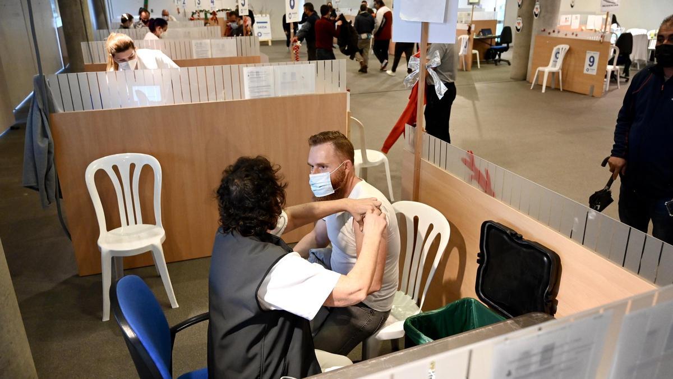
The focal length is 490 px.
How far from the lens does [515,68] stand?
9.20 m

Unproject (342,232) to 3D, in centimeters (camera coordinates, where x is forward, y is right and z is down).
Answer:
(188, 2, 16)

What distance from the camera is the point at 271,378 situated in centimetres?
136

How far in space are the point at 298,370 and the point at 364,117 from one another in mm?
5632

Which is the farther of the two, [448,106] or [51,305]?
[448,106]

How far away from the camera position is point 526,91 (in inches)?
324

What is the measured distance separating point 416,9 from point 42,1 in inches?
399

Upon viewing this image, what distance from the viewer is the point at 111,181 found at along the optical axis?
119 inches

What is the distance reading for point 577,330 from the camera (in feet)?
2.52

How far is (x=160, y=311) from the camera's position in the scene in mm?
1634

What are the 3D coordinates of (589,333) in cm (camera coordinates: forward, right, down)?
(78, 40, 23)

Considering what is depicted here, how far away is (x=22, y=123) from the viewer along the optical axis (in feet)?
22.4

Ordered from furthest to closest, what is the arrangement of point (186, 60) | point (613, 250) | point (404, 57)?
point (404, 57) > point (186, 60) > point (613, 250)

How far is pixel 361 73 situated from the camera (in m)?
10.2

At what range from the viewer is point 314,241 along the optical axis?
85.9 inches

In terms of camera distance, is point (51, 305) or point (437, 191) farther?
point (51, 305)

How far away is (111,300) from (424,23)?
64.3 inches

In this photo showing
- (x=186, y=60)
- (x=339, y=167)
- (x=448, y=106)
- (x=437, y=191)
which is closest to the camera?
(x=339, y=167)

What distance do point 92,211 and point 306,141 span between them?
4.67 feet

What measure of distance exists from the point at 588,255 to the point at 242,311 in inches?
41.4

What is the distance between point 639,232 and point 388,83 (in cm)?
795

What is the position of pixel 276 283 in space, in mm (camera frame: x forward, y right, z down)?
(1300, -158, 248)

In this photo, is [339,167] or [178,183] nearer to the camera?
[339,167]
